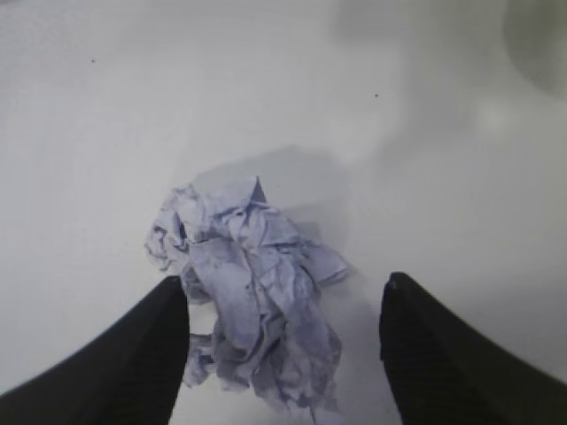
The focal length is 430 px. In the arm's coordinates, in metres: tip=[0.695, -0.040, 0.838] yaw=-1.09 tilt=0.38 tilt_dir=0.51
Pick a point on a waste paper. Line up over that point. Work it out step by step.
Waste paper: at (250, 297)
Where the gripper would land: (280, 286)
Offset right in the image ≈ -0.009 m
Offset up in the image ≈ -0.002 m
Image right, in the arm's axes = (cos(yaw), sin(yaw)) = (cos(-1.09), sin(-1.09)) = (0.462, -0.887)
Image up, in the arm's axes = (-sin(yaw), cos(yaw)) = (0.887, 0.462)
Move = offset right · image right + offset up · image up = -0.009 · (0.462, -0.887) + (-0.002) · (0.887, 0.462) = (-0.006, 0.007) m
Goal = tip + move = (0.695, -0.040) + (-0.006, 0.007) = (0.689, -0.033) m
Distance to move = √((-0.006)² + 0.007²) = 0.009 m
Lined up before the move (within 0.02 m)? 0.009 < 0.02, so yes
